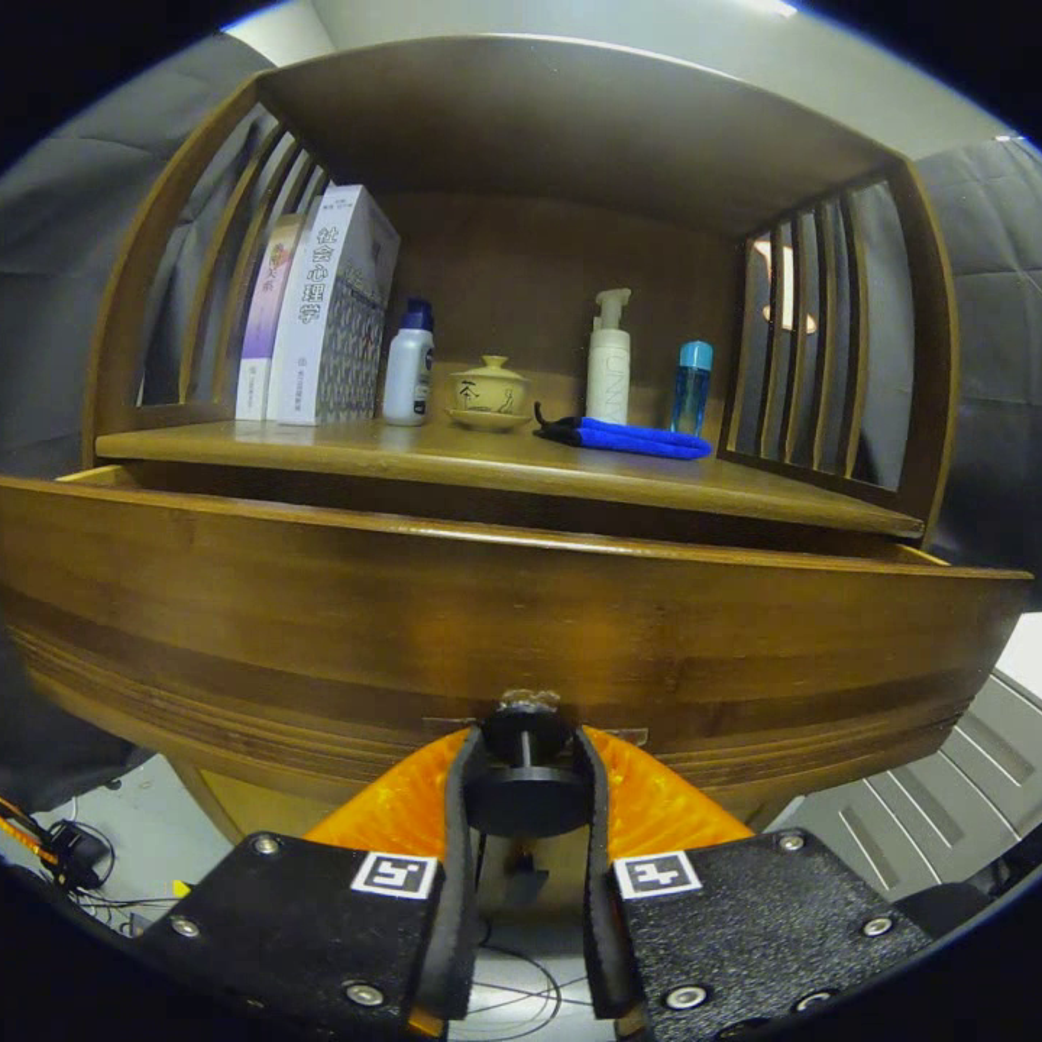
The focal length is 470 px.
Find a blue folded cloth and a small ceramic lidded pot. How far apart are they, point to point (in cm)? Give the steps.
Blue folded cloth: at (637, 437), depth: about 39.5 cm
Small ceramic lidded pot: at (489, 392), depth: about 41.3 cm
Offset in the image plane: about 14.0 cm
Depth offset = 41.3 - 39.5 = 1.8 cm
Straight-line distance = sqrt(offset in the image plane^2 + depth offset^2) = sqrt(14.0^2 + 1.8^2) = 14.1 cm
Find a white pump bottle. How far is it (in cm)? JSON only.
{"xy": [608, 362], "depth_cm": 44.5}
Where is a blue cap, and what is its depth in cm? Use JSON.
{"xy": [418, 316], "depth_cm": 38.2}
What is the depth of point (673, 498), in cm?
22.7
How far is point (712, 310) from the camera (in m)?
0.507
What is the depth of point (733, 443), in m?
0.533
